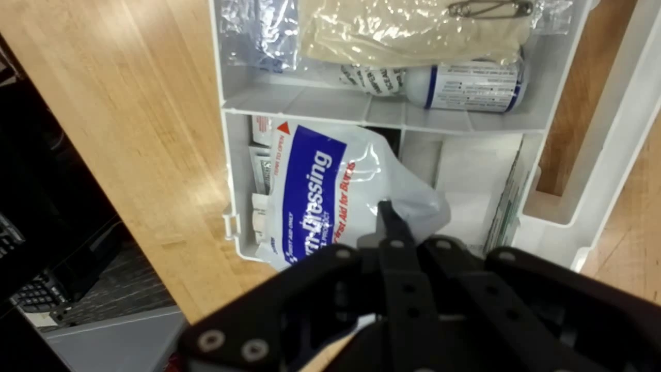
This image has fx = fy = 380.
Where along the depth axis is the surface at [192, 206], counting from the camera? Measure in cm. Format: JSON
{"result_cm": 30.1}
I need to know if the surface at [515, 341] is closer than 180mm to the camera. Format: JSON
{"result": true}
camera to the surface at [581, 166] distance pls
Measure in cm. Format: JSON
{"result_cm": 21.6}
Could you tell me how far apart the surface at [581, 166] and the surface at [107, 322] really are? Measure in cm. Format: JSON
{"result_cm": 228.2}
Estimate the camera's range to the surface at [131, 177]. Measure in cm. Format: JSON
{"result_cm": 29.9}
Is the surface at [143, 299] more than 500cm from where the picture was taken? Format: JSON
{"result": false}
